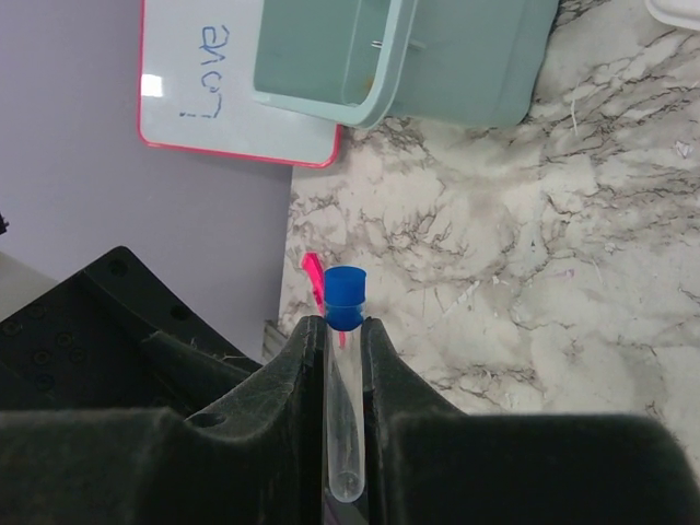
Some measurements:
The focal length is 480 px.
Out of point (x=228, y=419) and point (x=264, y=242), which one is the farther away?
point (x=264, y=242)
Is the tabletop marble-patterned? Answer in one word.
Yes
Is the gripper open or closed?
Closed on an object
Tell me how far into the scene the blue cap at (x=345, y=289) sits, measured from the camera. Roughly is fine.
14 cm
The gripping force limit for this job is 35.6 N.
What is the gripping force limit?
35.6 N
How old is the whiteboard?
The photo can't show how old the whiteboard is.
